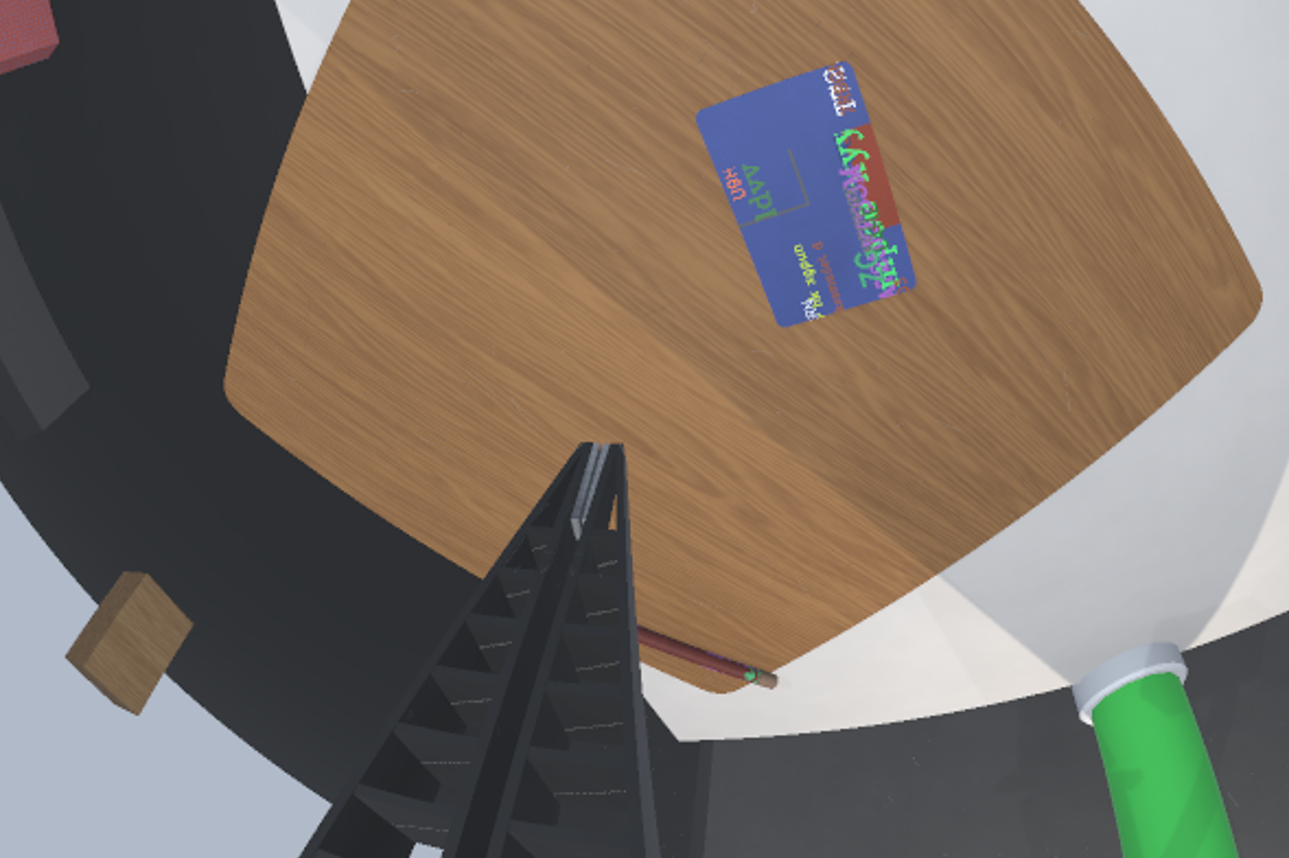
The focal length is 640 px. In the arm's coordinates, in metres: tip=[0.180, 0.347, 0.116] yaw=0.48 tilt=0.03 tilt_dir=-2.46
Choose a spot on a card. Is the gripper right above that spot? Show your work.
Card: pixel (810, 193)
Where the gripper would land: (667, 267)
Error right in the image: about 0.050 m
Error up in the image: about 0.029 m
Image right, in the arm's axes = (cos(yaw), sin(yaw)) = (cos(0.48), sin(0.48)) = (0.887, 0.462)
Image up, in the arm's axes = (-sin(yaw), cos(yaw)) = (-0.462, 0.887)
Move = error right * image right + error up * image up = 0.050 * (0.887, 0.462) + 0.029 * (-0.462, 0.887) = (0.031, 0.049) m
Goal = tip + move = (0.180, 0.347) + (0.031, 0.049) = (0.211, 0.396) m
Length of the move = sqrt(0.031^2 + 0.049^2) = 0.058 m
Lined up (within 0.02 m)? 0.058 >= 0.02, so no
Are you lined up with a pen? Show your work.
Pen: pixel (705, 657)
Where the gripper would land: (667, 267)
Error right in the image: about 0.005 m
Error up in the image: about -0.242 m
Image right, in the arm's axes = (cos(yaw), sin(yaw)) = (cos(0.48), sin(0.48)) = (0.887, 0.462)
Image up, in the arm's axes = (-sin(yaw), cos(yaw)) = (-0.462, 0.887)
Move = error right * image right + error up * image up = 0.005 * (0.887, 0.462) + (-0.242) * (-0.462, 0.887) = (0.116, -0.212) m
Goal = tip + move = (0.180, 0.347) + (0.116, -0.212) = (0.296, 0.135) m
Length of the move = sqrt(0.116^2 + (-0.212)^2) = 0.242 m
Lined up (within 0.02 m)? 0.242 >= 0.02, so no
